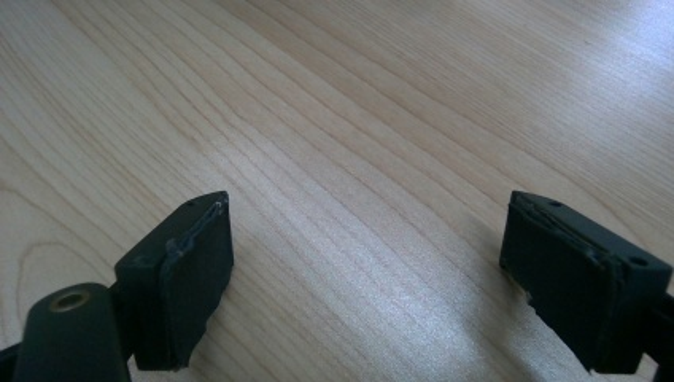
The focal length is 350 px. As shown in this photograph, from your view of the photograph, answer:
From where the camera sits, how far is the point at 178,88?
13.7 centimetres

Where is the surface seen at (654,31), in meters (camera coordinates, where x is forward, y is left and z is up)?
(0.150, -0.139, 0.070)

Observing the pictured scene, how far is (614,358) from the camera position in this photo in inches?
2.37

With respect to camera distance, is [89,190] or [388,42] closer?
[89,190]

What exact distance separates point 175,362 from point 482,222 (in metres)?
0.091

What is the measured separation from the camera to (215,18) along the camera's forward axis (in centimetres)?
15.7

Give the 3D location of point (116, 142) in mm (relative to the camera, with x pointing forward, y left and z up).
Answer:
(124, 79, 18)

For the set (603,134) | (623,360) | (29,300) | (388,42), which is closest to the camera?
(623,360)

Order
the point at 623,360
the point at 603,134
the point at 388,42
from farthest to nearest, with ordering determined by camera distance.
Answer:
the point at 388,42 → the point at 603,134 → the point at 623,360

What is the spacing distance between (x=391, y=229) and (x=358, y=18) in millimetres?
103

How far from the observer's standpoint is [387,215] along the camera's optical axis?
110 millimetres

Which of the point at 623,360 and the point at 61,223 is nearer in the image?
the point at 623,360

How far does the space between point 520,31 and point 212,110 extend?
13.6 cm

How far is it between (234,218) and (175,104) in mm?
57

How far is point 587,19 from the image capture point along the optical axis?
15.4cm

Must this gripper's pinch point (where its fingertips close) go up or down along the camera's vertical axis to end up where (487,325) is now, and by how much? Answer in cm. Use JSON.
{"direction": "down", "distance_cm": 2.8}

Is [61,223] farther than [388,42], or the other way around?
[388,42]

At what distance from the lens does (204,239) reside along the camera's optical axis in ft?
0.238

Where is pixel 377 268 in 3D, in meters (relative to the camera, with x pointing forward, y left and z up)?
(0.102, -0.012, -0.022)

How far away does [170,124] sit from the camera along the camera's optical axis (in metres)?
0.128

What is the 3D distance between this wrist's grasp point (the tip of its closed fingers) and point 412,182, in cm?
2.0

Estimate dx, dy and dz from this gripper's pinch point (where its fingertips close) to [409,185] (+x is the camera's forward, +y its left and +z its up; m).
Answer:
(0.002, -0.015, 0.010)

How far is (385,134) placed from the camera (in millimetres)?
125

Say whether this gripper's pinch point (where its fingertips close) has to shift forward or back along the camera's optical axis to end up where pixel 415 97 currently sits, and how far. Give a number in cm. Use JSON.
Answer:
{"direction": "forward", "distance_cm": 2.1}

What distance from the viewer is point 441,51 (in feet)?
0.475

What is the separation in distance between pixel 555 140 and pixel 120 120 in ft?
0.527

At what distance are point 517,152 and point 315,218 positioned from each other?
2.93 inches
